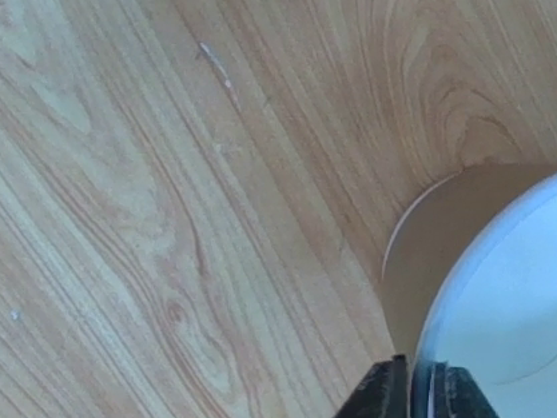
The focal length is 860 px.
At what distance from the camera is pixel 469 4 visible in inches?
8.79

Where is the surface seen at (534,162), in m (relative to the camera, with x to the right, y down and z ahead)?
(0.071, -0.013, 0.234)

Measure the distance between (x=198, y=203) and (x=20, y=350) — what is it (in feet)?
0.206

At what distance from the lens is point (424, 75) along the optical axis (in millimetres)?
227

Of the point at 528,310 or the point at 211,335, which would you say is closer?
the point at 528,310

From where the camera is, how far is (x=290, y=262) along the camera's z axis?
0.239 m

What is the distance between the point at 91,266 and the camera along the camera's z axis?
23.8 centimetres

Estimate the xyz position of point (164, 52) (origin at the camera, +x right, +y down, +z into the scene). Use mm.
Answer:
(-27, -38, 225)

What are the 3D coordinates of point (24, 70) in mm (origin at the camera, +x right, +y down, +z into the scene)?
(-60, -33, 225)

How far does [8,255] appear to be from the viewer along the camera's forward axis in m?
0.237

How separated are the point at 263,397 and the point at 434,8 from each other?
0.118 m

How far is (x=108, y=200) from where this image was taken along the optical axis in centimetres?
23.4

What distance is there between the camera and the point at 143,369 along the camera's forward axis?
24.6cm

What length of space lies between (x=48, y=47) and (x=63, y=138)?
0.022m

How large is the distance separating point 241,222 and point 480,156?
0.220ft

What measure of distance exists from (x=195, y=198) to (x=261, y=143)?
0.023m

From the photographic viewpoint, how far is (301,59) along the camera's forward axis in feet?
0.741

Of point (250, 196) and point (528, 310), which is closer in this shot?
point (528, 310)

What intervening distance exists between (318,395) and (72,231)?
0.267 feet

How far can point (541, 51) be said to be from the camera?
22.6 centimetres
